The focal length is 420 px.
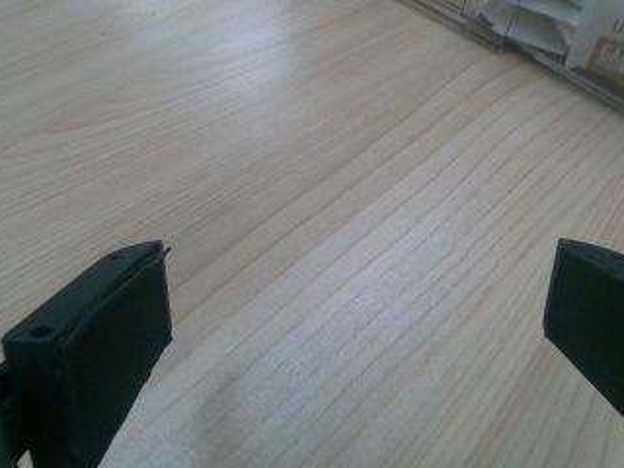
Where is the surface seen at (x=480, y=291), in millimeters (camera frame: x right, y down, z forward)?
(59, 20, 148)

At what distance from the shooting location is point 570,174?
17.8cm

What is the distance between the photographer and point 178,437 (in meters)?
0.123

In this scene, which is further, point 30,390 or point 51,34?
point 51,34

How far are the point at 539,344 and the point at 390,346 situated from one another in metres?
0.049

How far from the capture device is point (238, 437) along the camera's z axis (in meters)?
0.123

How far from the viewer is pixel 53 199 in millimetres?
166

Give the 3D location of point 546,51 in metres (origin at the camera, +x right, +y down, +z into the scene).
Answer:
(0.115, -0.090, 0.207)

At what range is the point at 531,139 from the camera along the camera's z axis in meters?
0.188

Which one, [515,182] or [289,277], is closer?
[289,277]

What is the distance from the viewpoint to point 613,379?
0.079 m

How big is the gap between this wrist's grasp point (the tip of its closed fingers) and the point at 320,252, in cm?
4.3

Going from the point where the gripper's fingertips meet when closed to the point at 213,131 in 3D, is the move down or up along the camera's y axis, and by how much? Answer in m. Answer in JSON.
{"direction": "up", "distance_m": 0.053}

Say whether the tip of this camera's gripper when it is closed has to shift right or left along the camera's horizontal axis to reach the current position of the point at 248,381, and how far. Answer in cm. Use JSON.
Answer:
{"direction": "left", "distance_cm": 2.9}

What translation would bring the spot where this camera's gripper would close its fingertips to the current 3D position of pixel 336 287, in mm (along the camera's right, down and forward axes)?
(-1, 11, 35)

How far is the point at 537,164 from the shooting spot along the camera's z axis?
0.592ft

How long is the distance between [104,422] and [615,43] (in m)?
0.229

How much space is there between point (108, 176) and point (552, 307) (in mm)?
164

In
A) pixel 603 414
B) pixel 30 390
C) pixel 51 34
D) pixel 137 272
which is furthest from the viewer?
pixel 51 34

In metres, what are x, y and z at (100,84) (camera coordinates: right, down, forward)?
(-0.102, -0.072, 0.203)

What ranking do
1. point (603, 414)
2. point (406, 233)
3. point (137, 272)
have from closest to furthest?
point (137, 272), point (603, 414), point (406, 233)

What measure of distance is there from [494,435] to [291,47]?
196 millimetres

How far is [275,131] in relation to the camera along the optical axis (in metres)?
0.188

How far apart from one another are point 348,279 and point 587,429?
8.5 cm

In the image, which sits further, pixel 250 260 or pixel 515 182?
pixel 515 182

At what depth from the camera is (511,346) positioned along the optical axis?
0.138m

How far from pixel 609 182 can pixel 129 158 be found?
7.93 inches
